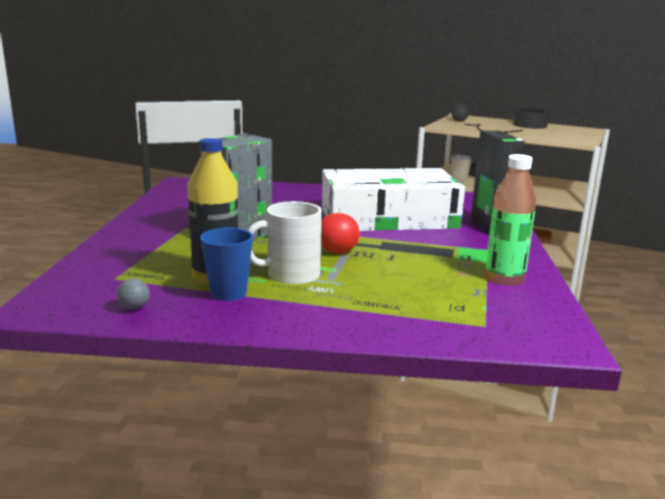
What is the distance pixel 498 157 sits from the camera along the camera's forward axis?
1.09m

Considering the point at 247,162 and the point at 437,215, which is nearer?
the point at 247,162

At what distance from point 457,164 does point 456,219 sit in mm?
931

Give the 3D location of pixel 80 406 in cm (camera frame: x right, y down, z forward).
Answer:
(-81.4, 50.8, 210.2)

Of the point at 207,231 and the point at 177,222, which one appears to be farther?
the point at 177,222

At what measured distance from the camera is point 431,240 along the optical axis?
110.8 centimetres

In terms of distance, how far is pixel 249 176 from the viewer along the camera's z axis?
41.08 inches

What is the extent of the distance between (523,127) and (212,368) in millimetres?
1345

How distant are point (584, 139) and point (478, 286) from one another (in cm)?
114.5

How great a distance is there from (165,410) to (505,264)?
4.905ft

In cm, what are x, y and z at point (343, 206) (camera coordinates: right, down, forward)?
(1.9, -7.4, 112.3)

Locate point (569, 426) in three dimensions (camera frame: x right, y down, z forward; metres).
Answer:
(0.757, 0.565, 2.077)

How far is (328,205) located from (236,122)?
1.64 metres

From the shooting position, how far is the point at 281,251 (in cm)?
90.9

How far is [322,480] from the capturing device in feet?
5.94

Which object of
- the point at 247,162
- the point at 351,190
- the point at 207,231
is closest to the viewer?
the point at 207,231

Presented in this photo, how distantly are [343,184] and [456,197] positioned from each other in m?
0.20

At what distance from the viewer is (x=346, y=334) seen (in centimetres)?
78.8

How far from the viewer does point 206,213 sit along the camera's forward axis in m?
0.88

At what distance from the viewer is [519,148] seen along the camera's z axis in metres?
1.08

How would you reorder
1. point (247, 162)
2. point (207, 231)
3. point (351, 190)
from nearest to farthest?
point (207, 231)
point (247, 162)
point (351, 190)

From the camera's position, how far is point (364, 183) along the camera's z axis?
3.767 feet

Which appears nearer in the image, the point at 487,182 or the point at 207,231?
the point at 207,231
